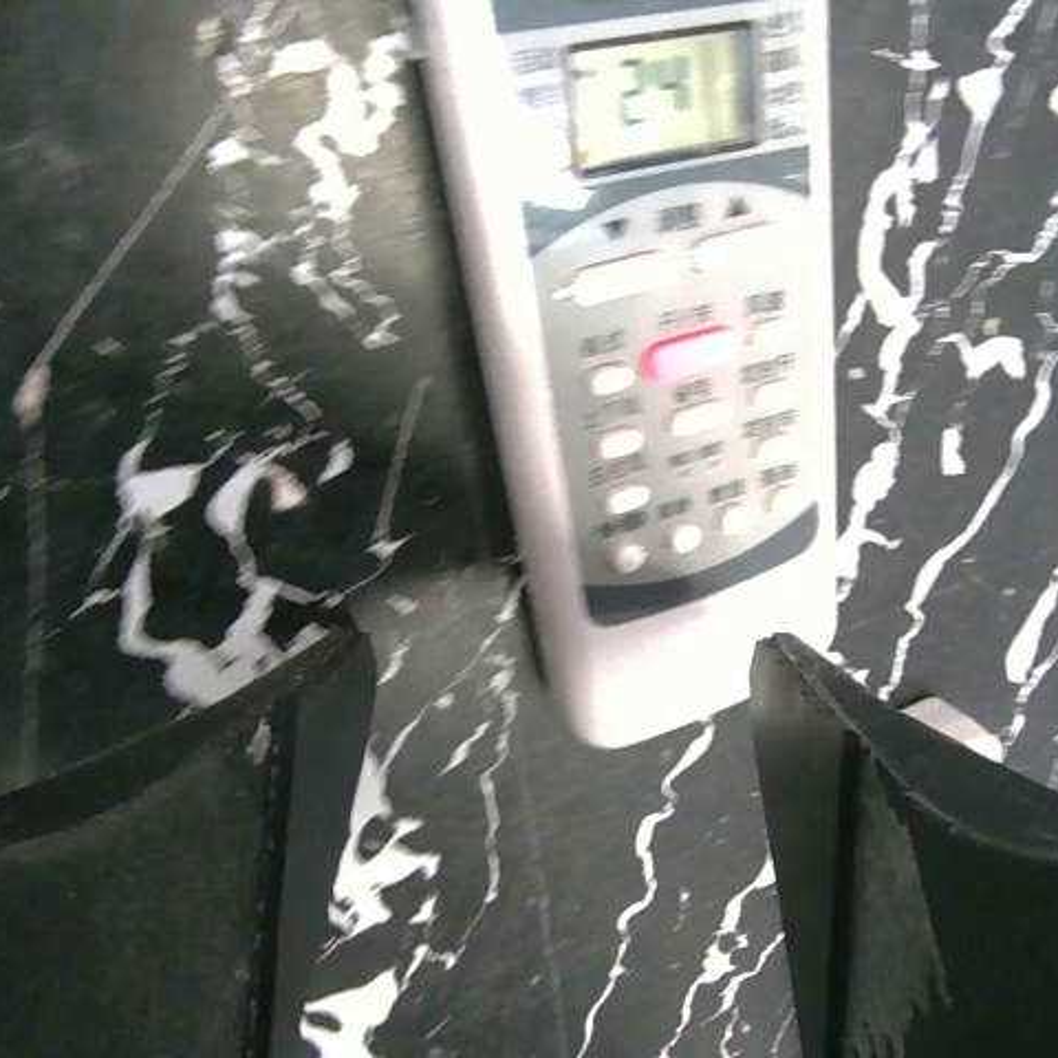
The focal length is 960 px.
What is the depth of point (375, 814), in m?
0.17
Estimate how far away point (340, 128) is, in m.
0.12
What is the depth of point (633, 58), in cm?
12.0
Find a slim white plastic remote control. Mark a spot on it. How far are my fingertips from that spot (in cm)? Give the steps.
Where the fingertips would meet: at (557, 652), depth ≈ 14.9 cm
Slim white plastic remote control: at (629, 111), depth ≈ 12.2 cm
Ahead = object depth − fingertip depth = 12.2 − 14.9 = -2.7 cm
Right of the fingertips ≈ 1.1 cm
Down from the fingertips ≈ -7.2 cm
Total distance = √(ahead² + right² + down²) = √((-2.7)² + 1.1² + (-7.2)²) = 7.8 cm
